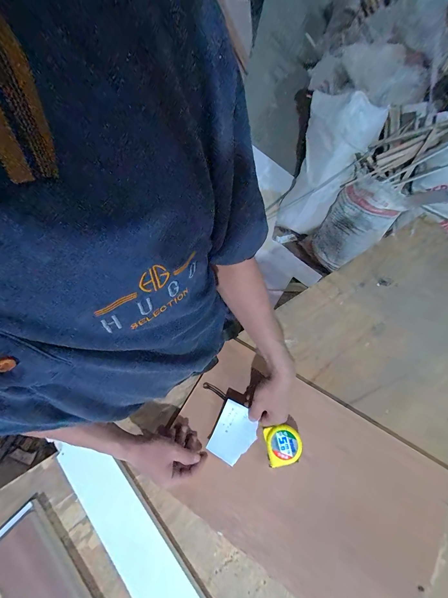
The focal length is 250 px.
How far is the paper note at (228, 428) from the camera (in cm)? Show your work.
Opposite edges: (247, 407), (221, 460)
Actual size ~ 11.3 cm
Size in pixels = sqrt((247 - 221)**2 + (460 - 407)**2) = 59 px
Distance = focal length * actual size / size in pixels = 250 * 11.3 / 59 = 47.9 cm
